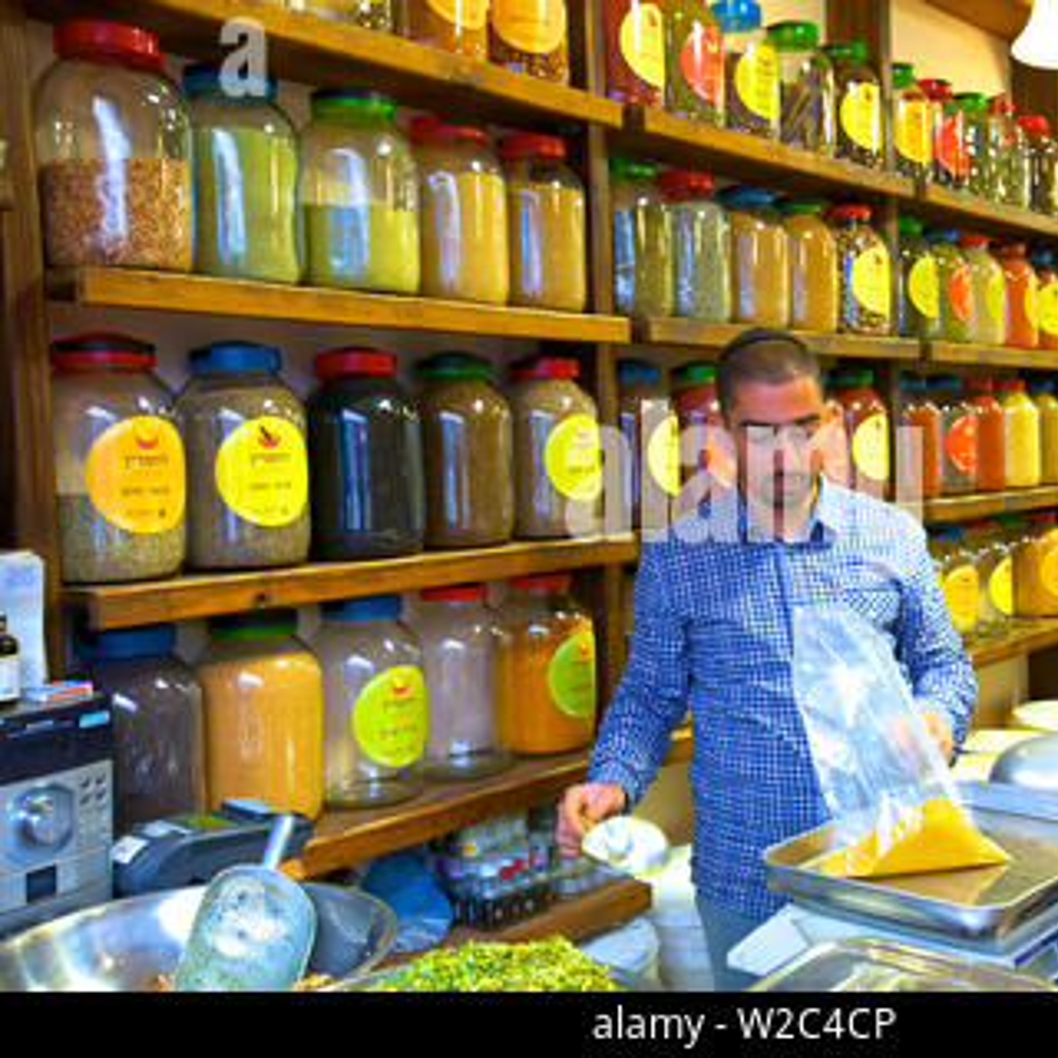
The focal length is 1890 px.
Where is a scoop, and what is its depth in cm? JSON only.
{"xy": [249, 927], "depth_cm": 190.3}
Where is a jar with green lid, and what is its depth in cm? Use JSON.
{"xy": [243, 180], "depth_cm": 243.6}
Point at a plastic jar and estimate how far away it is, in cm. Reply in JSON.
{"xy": [117, 464], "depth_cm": 229.8}
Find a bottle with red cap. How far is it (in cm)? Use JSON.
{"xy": [114, 150], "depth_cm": 230.2}
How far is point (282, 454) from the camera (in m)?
2.46
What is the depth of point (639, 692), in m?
2.74
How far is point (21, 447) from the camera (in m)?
2.23
